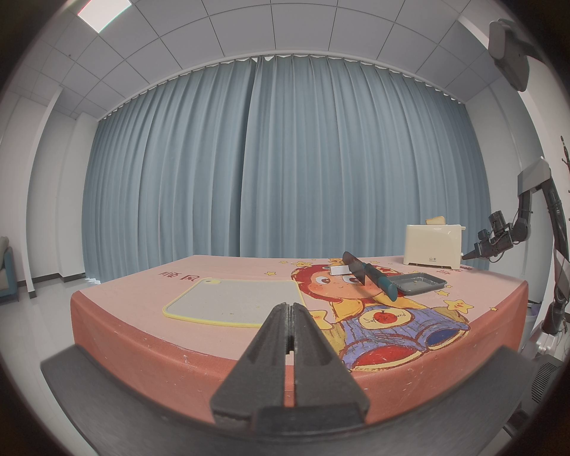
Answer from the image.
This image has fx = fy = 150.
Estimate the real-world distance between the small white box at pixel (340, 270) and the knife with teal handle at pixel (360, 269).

3.6 inches.

